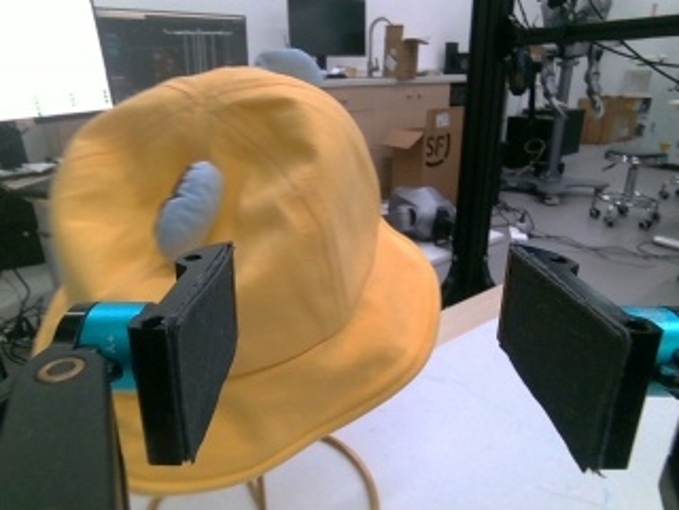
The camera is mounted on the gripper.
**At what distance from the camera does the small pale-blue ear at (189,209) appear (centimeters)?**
16.8 centimeters

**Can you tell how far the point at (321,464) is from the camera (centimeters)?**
35.5 centimeters

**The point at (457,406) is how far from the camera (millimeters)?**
414 millimeters

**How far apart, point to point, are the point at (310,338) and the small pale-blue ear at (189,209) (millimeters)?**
68 millimeters

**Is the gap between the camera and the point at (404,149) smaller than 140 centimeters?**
no

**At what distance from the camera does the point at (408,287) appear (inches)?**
9.0 inches

